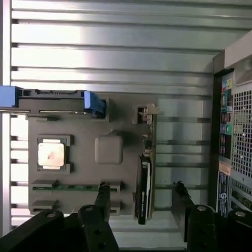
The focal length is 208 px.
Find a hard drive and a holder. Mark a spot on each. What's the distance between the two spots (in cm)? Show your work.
Hard drive: at (36, 101), depth ~ 20.1 cm
Holder: at (2, 96), depth ~ 19.5 cm
Difference in the image plane ~ 3.0 cm
Depth difference = 20.1 - 19.5 = 0.6 cm
Straight-line distance = sqrt(difference in the image plane**2 + depth difference**2) = sqrt(3.0**2 + 0.6**2) = 3.1 cm
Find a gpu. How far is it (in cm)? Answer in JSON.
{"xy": [144, 184], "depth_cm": 28.1}
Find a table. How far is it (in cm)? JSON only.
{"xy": [112, 52], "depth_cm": 35.3}
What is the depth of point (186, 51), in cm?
35.4
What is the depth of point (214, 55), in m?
0.354
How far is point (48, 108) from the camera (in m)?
0.201
